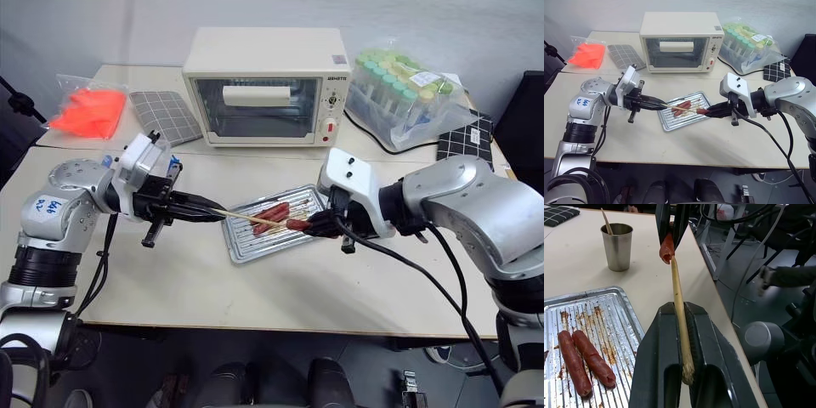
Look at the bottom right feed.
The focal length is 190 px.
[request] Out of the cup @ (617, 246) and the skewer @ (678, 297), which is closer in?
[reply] Of the two, the cup @ (617, 246) and the skewer @ (678, 297), the one nearest the camera is the skewer.
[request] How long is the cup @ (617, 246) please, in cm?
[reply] The span of the cup @ (617, 246) along its longest direction is 10.0 cm.
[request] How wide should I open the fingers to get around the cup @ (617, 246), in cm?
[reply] The estimated width of the cup @ (617, 246) is 5.1 cm.
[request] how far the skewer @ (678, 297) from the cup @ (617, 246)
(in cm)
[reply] The straight-line distance between the skewer @ (678, 297) and the cup @ (617, 246) is 30.0 cm.
